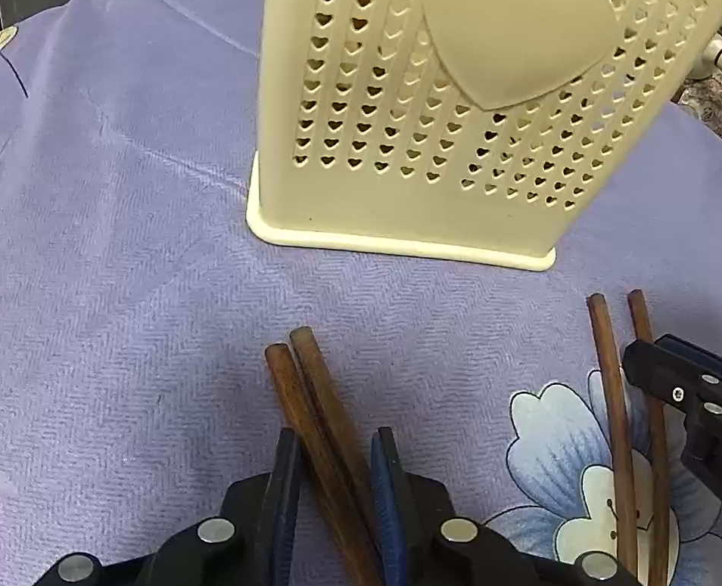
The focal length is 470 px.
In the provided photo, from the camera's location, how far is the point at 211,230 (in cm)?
16.6

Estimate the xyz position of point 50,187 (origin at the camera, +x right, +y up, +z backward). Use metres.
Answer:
(-0.131, 0.047, -0.163)

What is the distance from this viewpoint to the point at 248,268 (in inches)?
6.30

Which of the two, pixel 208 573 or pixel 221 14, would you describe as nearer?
pixel 208 573

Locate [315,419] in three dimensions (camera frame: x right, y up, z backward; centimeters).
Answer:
(-1.3, -3.6, -13.1)

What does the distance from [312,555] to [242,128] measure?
7.19 inches

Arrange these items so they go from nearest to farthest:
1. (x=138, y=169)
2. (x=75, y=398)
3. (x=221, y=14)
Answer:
(x=75, y=398) → (x=138, y=169) → (x=221, y=14)

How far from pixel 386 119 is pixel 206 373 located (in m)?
0.093

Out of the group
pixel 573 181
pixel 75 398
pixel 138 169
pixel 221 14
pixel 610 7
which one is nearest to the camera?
pixel 610 7

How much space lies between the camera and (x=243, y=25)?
276 mm

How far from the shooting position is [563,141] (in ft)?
0.455

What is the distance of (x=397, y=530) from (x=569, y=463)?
0.091m

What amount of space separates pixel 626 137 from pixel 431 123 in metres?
0.070

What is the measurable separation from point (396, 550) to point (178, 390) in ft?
0.274

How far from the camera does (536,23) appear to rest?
0.335 feet

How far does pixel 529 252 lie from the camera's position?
187 mm

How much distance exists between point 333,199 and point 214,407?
8.0 cm

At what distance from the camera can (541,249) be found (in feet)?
0.609

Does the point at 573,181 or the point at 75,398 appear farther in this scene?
the point at 573,181

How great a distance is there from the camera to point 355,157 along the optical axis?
144 mm

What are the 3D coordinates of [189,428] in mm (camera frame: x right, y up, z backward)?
(-49, -38, -122)

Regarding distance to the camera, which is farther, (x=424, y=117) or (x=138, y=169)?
(x=138, y=169)

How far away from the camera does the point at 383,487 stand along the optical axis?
3.69 inches
